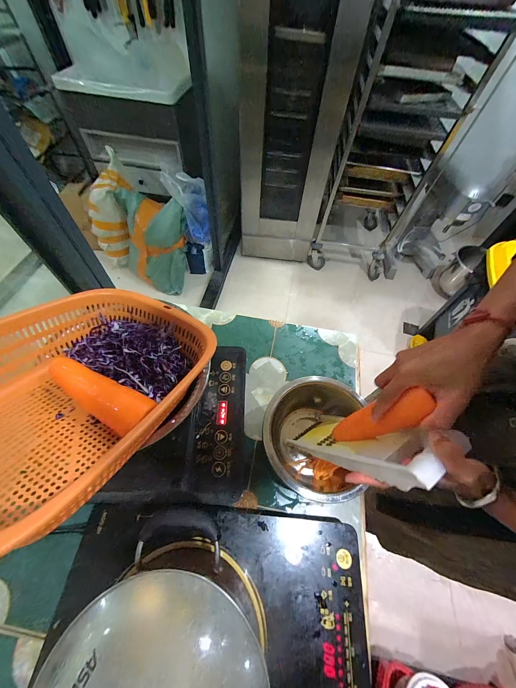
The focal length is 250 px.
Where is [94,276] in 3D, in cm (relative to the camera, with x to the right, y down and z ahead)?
(-35.8, -14.9, 54.0)

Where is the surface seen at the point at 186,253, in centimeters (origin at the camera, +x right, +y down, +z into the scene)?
(-45.8, -57.9, 157.2)

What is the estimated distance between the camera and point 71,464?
0.902 feet

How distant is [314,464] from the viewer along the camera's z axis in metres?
0.466

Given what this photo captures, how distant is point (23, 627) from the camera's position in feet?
1.115

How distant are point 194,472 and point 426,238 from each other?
82.84 inches

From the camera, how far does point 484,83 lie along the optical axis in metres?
0.943

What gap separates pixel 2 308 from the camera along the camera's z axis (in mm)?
1131

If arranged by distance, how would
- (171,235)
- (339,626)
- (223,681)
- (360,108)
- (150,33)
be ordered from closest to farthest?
(223,681)
(339,626)
(360,108)
(171,235)
(150,33)

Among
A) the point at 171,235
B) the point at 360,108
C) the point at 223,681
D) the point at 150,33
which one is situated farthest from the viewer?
the point at 150,33

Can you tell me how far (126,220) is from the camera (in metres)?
1.534

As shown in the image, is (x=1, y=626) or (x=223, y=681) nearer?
(x=223, y=681)

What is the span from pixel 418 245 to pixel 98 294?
2.098 meters

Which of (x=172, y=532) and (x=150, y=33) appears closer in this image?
(x=172, y=532)

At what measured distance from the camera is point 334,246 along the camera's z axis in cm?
192.0

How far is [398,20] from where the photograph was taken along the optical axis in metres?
0.803

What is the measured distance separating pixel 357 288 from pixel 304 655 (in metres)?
1.881

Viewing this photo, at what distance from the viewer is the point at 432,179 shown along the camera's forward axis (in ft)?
4.270

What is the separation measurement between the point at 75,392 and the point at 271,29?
1.270m

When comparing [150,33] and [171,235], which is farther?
[150,33]

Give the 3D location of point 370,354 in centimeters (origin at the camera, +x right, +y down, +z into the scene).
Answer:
(73.5, 6.6, 160.9)

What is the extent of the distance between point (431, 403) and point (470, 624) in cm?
140.3

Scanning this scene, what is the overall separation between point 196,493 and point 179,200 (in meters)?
1.440
